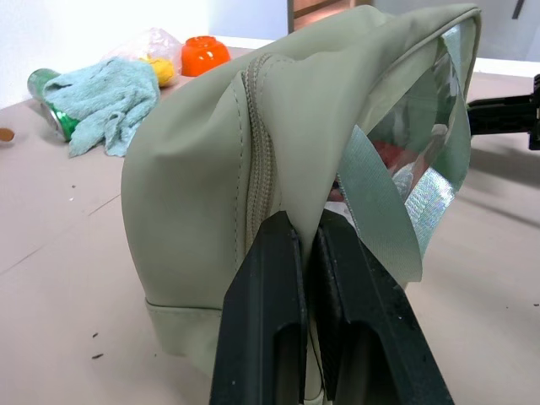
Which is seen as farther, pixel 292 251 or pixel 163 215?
pixel 163 215

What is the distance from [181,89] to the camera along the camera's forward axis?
11.5 cm

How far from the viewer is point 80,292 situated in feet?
0.758

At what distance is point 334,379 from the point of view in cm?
6.7

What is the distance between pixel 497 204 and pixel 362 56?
0.803 feet

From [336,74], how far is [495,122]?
27.5cm

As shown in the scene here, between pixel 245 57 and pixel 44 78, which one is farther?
pixel 44 78

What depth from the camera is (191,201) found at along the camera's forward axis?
4.26 inches

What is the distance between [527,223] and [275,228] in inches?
10.62

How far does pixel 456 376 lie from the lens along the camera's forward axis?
0.171 metres

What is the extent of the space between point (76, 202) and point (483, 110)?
38.6 centimetres

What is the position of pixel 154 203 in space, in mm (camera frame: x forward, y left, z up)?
(108, 38, 0)

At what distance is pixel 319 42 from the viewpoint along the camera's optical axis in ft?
0.410

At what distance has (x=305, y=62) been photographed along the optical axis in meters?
0.104

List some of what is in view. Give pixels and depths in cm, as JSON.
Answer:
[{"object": "zipper", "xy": [260, 161], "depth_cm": 10.2}]

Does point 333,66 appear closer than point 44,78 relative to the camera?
Yes

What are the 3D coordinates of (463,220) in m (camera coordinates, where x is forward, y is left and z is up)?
(0.268, -0.156, -0.014)

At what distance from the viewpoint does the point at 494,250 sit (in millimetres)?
240
